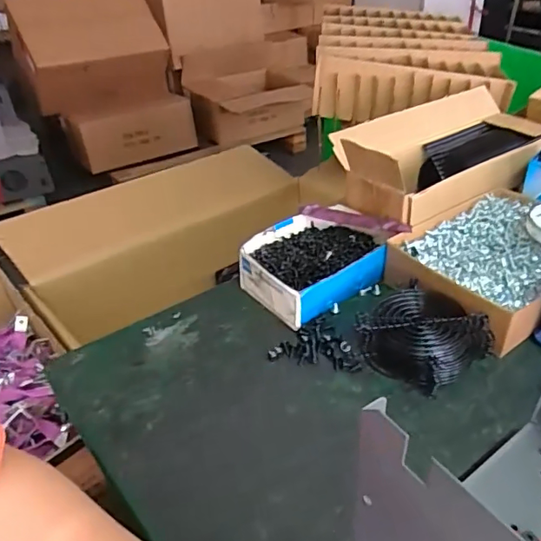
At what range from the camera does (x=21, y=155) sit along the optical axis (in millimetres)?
1989

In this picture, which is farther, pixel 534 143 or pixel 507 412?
pixel 534 143

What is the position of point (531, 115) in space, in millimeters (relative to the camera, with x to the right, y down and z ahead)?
(386, -229, 737)

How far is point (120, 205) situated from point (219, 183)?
182 millimetres

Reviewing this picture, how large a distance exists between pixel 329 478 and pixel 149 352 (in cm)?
21.8

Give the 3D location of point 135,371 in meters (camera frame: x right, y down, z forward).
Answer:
(-0.124, 0.093, 0.491)

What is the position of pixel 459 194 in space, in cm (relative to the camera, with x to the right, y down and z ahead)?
(22.3, -8.9, 59.2)

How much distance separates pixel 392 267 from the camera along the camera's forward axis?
21.92 inches

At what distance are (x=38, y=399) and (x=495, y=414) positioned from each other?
1.740 ft

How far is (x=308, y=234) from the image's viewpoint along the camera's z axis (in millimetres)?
620

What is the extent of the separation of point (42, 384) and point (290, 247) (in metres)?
0.361

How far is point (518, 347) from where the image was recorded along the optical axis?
19.07 inches

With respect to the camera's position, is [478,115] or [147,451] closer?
[147,451]

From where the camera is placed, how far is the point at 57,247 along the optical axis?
2.932 ft

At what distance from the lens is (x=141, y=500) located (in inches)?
15.16

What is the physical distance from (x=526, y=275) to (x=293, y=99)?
2.055 meters

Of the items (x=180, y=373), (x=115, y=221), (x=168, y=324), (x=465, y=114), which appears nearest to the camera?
(x=180, y=373)

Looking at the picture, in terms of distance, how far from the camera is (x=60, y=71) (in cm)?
212.2

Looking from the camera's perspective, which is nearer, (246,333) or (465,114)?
(246,333)

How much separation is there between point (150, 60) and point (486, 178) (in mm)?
1946

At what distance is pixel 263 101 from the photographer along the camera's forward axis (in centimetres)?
237.9

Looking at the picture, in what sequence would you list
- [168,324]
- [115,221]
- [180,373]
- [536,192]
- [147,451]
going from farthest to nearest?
[115,221]
[536,192]
[168,324]
[180,373]
[147,451]

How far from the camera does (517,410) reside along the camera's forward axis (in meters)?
0.421
